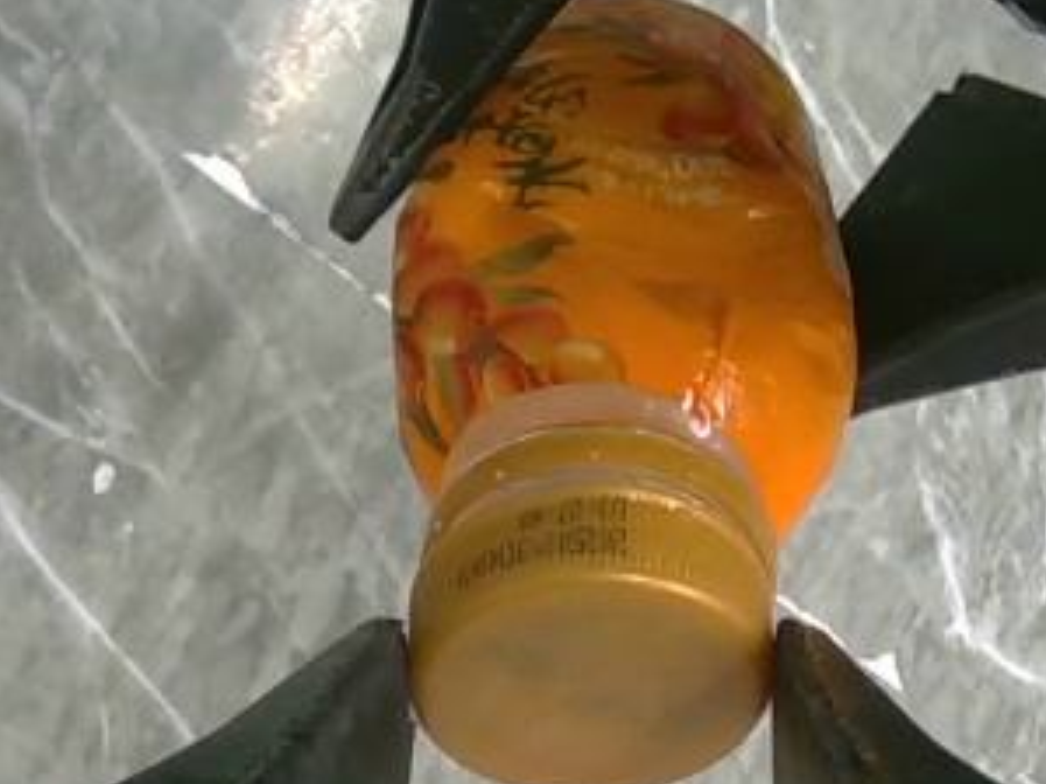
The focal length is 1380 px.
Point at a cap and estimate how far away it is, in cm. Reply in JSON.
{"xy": [589, 614], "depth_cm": 13.7}
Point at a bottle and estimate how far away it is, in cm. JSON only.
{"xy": [620, 281], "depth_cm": 16.1}
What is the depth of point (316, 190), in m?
0.387
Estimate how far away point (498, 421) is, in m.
0.155
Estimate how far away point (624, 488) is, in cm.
14.1
